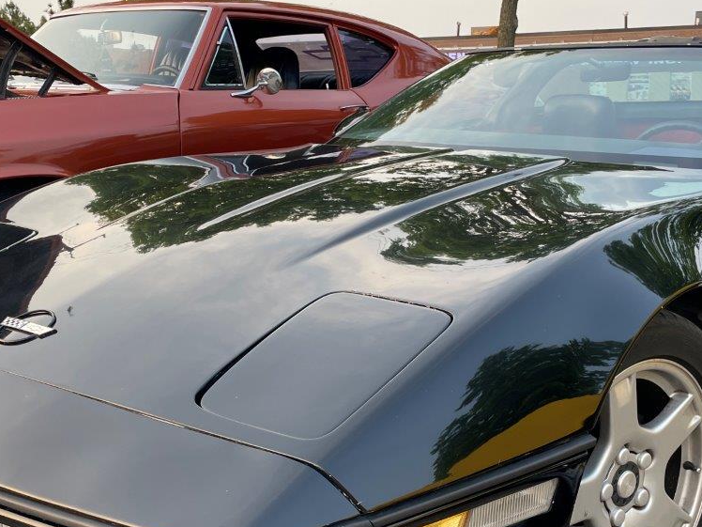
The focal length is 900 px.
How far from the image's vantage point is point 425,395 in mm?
1370

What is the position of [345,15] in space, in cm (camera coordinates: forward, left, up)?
(536, 3, 144)

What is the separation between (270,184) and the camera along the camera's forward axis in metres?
2.36

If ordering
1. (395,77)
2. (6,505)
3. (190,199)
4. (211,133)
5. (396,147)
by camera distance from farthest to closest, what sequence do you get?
(395,77), (211,133), (396,147), (190,199), (6,505)

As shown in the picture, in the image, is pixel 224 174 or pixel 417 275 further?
pixel 224 174

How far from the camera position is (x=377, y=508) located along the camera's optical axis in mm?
1267

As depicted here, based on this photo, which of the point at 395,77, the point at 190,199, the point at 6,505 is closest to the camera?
the point at 6,505

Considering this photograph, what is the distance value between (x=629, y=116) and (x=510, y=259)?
1.36 metres

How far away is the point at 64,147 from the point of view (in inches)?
146

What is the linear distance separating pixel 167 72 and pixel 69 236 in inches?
97.7

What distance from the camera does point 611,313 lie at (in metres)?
1.63

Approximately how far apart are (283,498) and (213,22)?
372 centimetres

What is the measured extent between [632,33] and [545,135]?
41527 millimetres

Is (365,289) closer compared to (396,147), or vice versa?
(365,289)

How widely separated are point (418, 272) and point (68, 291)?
0.69 m

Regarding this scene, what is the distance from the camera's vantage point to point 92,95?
3.93 m

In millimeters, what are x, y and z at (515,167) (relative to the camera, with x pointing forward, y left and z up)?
(2416, -439, 254)

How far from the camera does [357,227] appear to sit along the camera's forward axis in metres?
1.93

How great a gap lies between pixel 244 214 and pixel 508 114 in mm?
1232

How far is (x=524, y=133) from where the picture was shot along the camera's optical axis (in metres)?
2.83

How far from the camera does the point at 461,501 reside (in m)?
1.35

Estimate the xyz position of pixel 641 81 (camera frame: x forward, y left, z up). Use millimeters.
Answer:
(2990, -957, 598)

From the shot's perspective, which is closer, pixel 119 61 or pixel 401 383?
pixel 401 383
